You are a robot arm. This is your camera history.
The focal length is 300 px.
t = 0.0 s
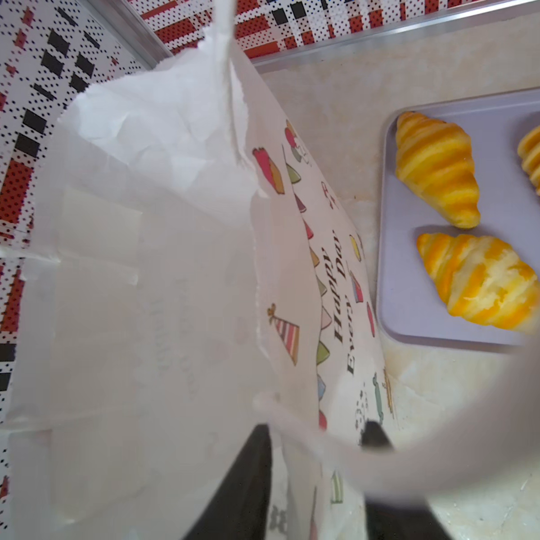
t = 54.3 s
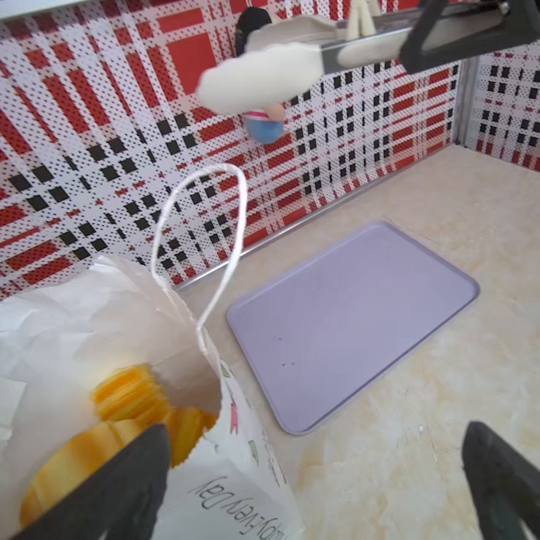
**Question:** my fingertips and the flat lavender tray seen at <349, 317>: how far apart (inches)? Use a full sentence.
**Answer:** The gap between the jaw tips and the flat lavender tray seen at <349, 317> is about 16 in.

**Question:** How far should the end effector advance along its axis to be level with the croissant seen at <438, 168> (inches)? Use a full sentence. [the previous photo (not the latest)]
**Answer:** Measured along the approach axis, the fingertips are short of the croissant seen at <438, 168> by 10 in.

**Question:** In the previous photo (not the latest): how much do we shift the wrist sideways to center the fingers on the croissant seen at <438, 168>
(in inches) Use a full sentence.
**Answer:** Measured left/right from the fingertips, the croissant seen at <438, 168> sits 5 in right.

